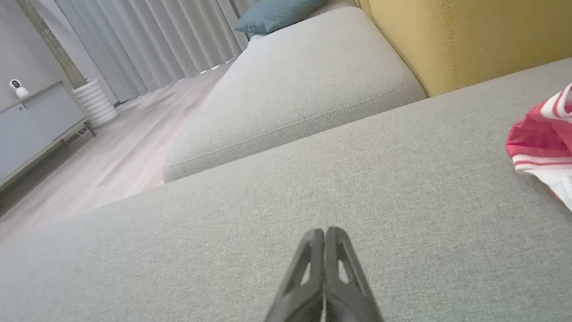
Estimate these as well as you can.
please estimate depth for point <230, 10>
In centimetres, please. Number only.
370.9
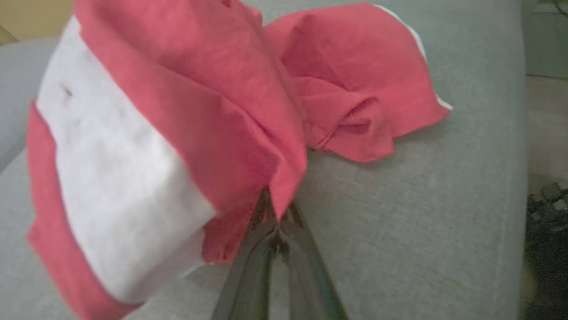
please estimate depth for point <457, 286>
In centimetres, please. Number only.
11.0
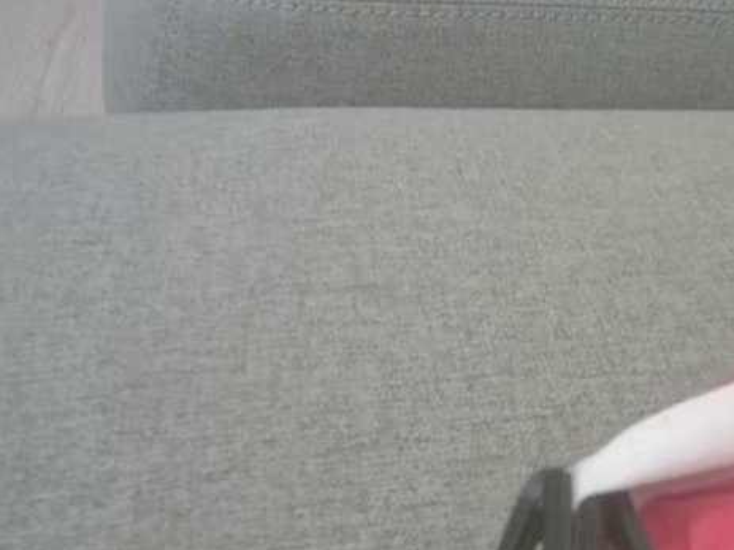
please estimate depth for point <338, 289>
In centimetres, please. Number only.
17.6
